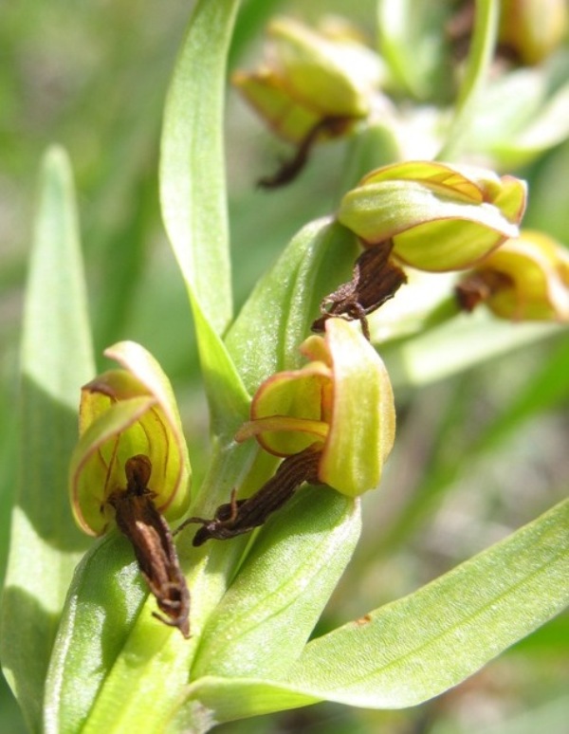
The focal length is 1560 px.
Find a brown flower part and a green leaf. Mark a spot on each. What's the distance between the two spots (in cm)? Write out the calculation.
Brown flower part: at (153, 543), depth ≈ 5.2 cm
Green leaf: at (416, 634), depth ≈ 5.2 cm
Difference in the image plane ≈ 0.9 cm
Depth difference = 5.2 - 5.2 = 0.0 cm
Straight-line distance = √(difference in the image plane² + depth difference²) = √(0.9² + 0.0²) = 0.9 cm
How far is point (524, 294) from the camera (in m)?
0.067
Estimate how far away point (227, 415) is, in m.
0.055
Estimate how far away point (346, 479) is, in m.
0.052
